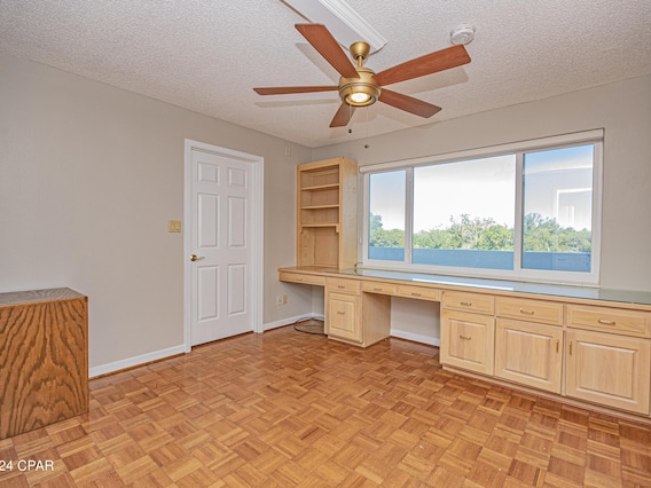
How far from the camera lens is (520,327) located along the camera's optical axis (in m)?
2.53

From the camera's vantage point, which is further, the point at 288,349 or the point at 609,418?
the point at 288,349

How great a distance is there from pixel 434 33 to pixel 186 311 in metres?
3.21

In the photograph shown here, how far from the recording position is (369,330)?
11.9ft

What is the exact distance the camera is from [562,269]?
9.43ft

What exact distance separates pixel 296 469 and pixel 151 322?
6.98ft

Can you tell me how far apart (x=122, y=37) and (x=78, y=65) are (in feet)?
2.26

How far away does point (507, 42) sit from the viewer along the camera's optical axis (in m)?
2.08

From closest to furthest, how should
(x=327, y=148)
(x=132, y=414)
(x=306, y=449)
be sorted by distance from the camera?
(x=306, y=449), (x=132, y=414), (x=327, y=148)

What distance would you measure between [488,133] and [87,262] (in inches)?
150

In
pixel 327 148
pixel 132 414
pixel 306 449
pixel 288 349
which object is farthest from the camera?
pixel 327 148

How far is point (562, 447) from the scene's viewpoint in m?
1.89

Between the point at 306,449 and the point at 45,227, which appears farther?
the point at 45,227

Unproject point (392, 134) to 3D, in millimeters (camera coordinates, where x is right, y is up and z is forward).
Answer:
(809, 1311, 3928)

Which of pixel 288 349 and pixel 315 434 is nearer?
pixel 315 434

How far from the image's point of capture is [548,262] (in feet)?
9.69

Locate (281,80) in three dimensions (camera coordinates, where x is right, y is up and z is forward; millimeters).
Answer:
(-352, 1321, 2688)

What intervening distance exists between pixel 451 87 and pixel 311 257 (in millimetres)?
2852

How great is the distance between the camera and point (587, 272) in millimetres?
2745

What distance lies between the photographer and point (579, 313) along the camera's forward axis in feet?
7.48

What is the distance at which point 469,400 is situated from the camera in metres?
2.45

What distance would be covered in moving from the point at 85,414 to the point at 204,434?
0.91m

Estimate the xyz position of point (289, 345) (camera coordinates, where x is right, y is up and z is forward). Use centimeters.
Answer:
(-39, -112, 368)
